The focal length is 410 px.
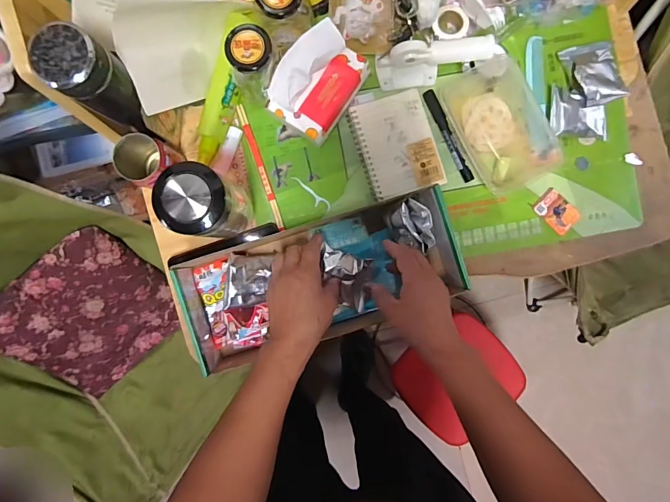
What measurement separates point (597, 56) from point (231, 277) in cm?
59.2

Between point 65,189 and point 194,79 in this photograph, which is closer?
point 194,79

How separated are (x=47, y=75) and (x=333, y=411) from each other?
1180 mm

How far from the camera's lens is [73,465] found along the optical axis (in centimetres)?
103.2

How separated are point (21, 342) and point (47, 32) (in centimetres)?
78.3

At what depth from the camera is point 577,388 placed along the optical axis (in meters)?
1.36

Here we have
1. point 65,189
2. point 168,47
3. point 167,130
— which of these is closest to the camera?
point 168,47

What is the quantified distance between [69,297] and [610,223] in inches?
41.08

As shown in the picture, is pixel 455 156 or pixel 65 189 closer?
pixel 455 156

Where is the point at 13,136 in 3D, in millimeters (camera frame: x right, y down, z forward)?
(-682, -243, 868)

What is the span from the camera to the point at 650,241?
1.995ft

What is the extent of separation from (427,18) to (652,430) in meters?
1.58

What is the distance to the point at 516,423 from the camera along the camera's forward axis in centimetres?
39.5

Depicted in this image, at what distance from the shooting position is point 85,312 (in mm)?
945

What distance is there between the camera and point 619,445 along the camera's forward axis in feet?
4.51

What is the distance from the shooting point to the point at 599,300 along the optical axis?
1.02 meters

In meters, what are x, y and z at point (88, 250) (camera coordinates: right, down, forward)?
(-0.511, -0.002, 0.850)

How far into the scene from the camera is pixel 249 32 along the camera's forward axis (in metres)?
0.48

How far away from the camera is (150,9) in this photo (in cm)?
47.1

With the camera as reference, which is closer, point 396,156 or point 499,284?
point 396,156

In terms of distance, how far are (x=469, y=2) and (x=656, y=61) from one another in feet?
0.91

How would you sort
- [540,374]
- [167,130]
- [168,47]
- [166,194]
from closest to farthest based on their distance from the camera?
[166,194] < [168,47] < [167,130] < [540,374]

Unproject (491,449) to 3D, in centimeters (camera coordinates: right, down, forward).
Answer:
(15.1, 19.2, 39.5)
